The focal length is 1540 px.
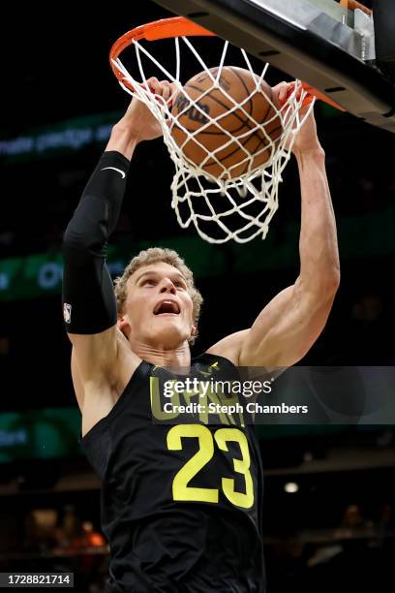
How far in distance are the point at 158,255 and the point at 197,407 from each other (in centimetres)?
92

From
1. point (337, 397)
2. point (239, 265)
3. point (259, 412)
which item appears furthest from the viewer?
point (239, 265)

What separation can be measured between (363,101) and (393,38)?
18 cm

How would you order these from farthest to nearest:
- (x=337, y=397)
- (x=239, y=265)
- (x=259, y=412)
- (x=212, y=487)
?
(x=239, y=265), (x=337, y=397), (x=259, y=412), (x=212, y=487)

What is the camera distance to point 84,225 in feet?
15.3

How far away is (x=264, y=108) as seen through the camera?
4761 mm

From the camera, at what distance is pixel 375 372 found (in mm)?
12978

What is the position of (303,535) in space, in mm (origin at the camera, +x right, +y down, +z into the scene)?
(933, 2101, 13580)

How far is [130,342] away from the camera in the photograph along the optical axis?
5389 millimetres

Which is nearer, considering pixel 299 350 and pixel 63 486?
pixel 299 350

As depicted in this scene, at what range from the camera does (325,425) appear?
1515cm

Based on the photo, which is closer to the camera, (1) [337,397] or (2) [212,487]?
(2) [212,487]

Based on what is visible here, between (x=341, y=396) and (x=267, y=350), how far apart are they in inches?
196

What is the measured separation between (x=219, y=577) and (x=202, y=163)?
50.6 inches

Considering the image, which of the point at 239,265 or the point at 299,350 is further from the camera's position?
the point at 239,265

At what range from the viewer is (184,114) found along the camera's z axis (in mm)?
4815

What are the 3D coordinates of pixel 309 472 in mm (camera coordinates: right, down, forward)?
(1110, 1745, 15318)

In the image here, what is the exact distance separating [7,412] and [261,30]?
13.8 m

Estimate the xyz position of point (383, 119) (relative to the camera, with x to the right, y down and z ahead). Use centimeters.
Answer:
(50, -47, 414)

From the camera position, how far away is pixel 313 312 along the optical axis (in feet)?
16.6

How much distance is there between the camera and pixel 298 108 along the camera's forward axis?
4730mm

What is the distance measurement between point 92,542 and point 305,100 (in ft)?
34.9

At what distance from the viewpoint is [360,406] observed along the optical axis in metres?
9.81
